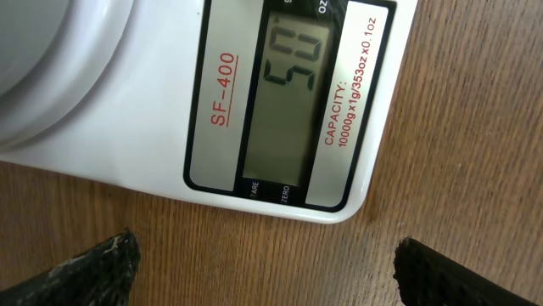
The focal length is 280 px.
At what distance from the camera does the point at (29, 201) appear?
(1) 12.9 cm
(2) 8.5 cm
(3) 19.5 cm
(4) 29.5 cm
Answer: 1
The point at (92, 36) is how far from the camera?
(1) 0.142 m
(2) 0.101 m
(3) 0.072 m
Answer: 3
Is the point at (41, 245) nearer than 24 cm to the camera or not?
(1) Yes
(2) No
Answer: 1
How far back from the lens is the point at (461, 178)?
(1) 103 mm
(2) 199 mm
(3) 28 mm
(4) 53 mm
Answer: 1
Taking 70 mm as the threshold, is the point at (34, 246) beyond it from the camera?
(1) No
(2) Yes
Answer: 2
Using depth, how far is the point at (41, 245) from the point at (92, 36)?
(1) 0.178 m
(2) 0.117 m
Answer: 2
